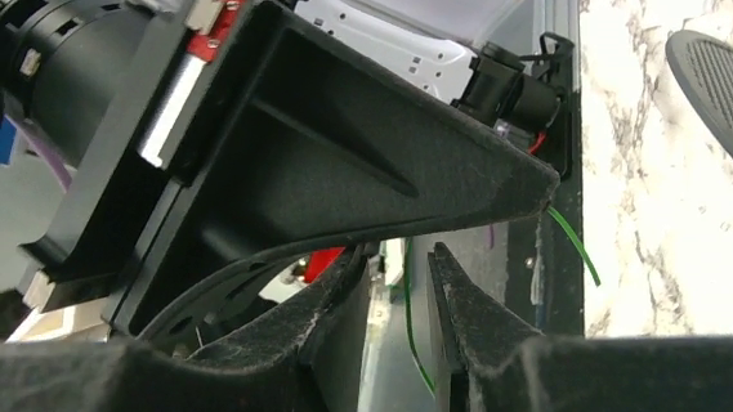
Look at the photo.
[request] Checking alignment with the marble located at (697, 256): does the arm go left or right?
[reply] right
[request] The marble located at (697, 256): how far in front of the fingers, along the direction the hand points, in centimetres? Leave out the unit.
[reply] 12
